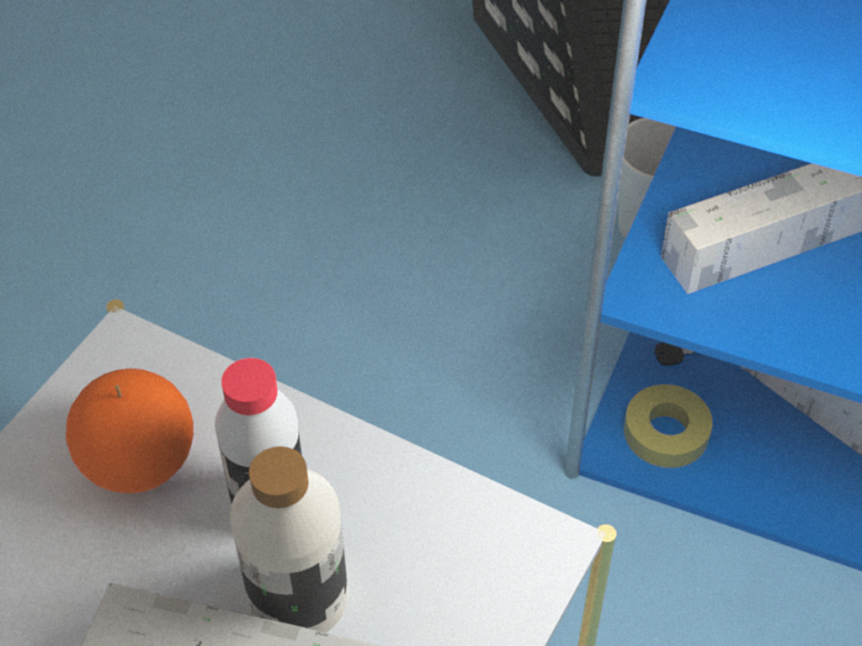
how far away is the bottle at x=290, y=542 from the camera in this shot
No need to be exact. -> 74 cm, roughly.
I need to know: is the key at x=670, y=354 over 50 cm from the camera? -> Yes.
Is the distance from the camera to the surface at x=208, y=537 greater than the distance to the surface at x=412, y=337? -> No.
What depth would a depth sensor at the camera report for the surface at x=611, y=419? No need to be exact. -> Close to 116 cm.
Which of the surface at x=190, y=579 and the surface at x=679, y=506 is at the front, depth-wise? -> That's the surface at x=190, y=579.
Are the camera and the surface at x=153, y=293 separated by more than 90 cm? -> Yes.
